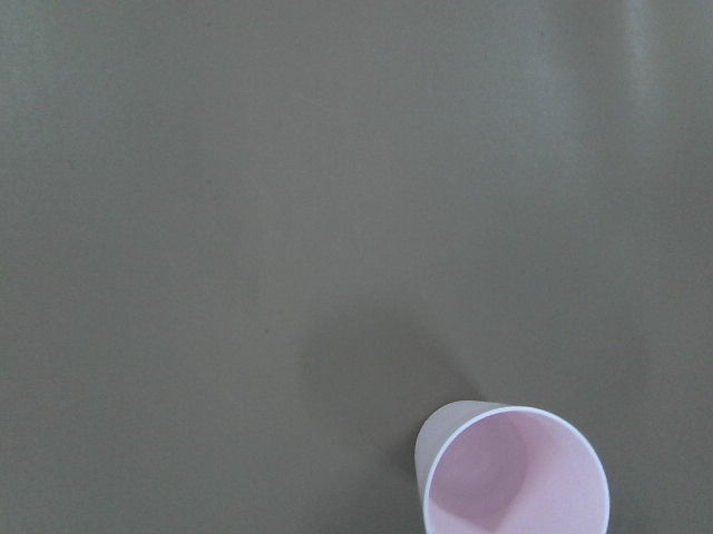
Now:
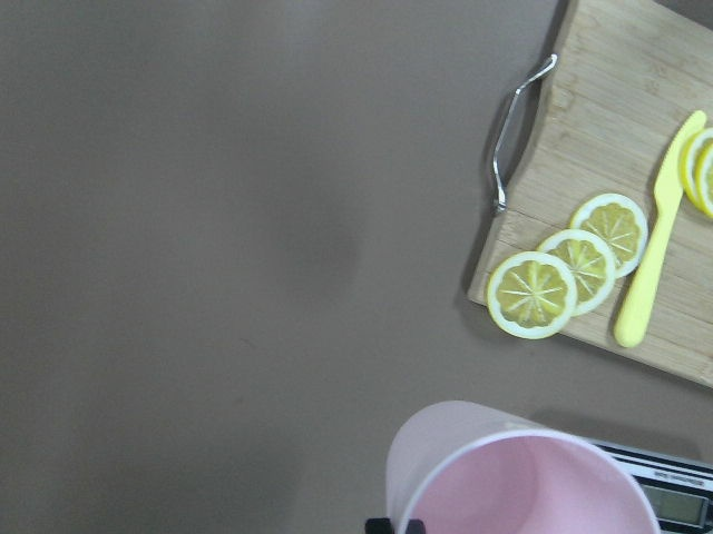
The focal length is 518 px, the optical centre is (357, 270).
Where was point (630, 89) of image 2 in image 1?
out of view
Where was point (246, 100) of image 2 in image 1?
[663, 178]
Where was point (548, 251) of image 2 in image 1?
out of view
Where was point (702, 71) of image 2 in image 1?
out of view
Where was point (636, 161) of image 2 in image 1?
out of view
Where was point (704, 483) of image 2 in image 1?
out of view
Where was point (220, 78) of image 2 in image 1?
[632, 163]
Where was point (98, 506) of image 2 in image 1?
out of view
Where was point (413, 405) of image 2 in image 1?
out of view
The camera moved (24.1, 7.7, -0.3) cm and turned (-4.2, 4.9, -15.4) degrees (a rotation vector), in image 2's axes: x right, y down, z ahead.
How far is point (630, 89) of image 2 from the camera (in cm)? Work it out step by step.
Match in image 1: out of view, so can't triangulate
Depth ≈ 35.7 cm
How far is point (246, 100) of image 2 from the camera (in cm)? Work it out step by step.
Match in image 1: (663, 178)
Lens distortion: small
With the camera's turn undone = (663, 178) rotated by (4.2, -4.9, 15.4) degrees = (627, 220)
Disparity in x = 627 − 246 = 381 px
Pixels from centre = 627 − 357 = 270 px
Depth = (focal length × move right − pixels from centre × move ahead) / disparity = (518 × 24.1 − 270 × (-0.3)) / 381 = (12483.8 − (-81)) / 381 = 12564.8 / 381 = 33.0 cm
